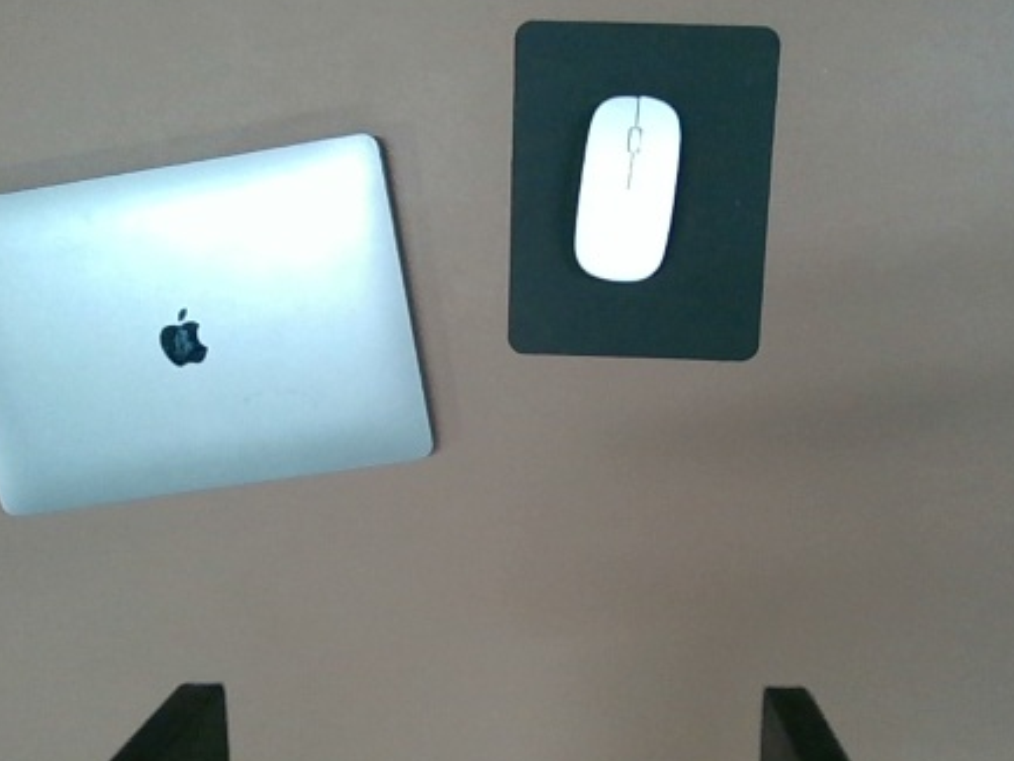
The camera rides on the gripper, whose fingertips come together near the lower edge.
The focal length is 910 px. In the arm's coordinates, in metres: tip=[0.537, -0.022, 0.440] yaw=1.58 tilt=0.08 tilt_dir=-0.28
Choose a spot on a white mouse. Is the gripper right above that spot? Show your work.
White mouse: at (628, 176)
Where the gripper would land: (550, 377)
Gap right in the picture ~ 0.050 m
Gap up in the picture ~ 0.128 m
Picture right, in the arm's axes = (cos(yaw), sin(yaw)) = (cos(1.58), sin(1.58)) = (-0.009, 1.000)
Picture up, in the arm's axes = (-sin(yaw), cos(yaw)) = (-1.000, -0.009)
Move = gap right * picture right + gap up * picture up = 0.050 * (-0.009, 1.000) + 0.128 * (-1.000, -0.009) = (-0.128, 0.049) m
Goal = tip + move = (0.537, -0.022) + (-0.128, 0.049) = (0.409, 0.027) m
Distance to move = sqrt((-0.128)**2 + 0.049**2) = 0.137 m
Lined up (within 0.02 m)? 0.137 >= 0.02, so no
